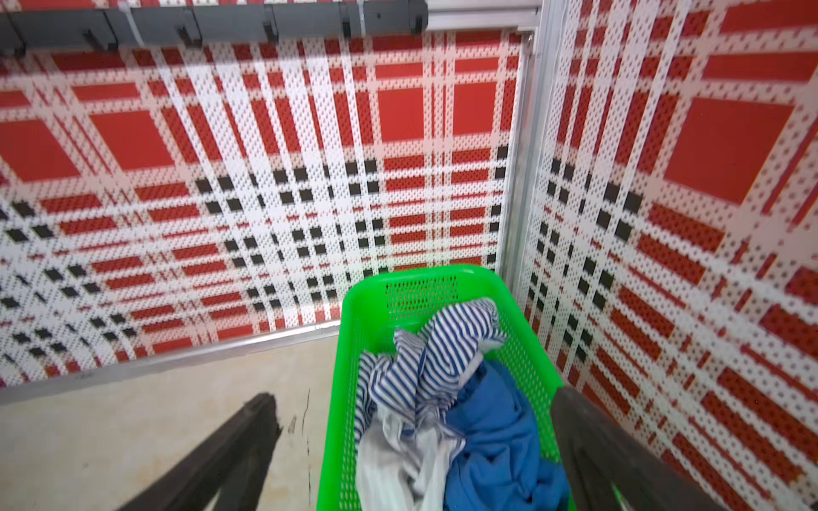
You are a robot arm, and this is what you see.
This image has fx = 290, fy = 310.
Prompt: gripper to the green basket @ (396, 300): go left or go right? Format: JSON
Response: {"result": "left"}

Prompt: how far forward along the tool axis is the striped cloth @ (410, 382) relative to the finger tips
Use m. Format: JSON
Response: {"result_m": 0.17}

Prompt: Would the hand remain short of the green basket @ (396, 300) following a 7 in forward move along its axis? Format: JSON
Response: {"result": true}

